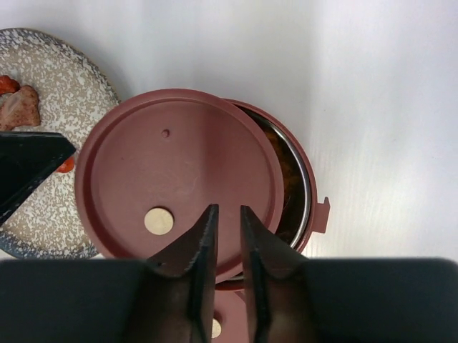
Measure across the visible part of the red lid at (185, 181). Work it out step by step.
Physical size ≈ 14.1 cm
Edge pixels: (79, 156), (282, 204)
Size in pixels = √((282 − 79)² + (204 − 156)²) = 209 px
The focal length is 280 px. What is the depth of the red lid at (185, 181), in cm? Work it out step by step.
Depth = focal length × physical size / size in pixels = 280 × 14.1 / 209 = 18.9 cm
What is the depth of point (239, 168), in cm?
18.7
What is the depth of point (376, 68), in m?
0.249
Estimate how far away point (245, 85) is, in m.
0.276
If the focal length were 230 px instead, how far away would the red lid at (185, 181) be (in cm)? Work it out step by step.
Depth = focal length × physical size / size in pixels = 230 × 14.1 / 209 = 15.5 cm
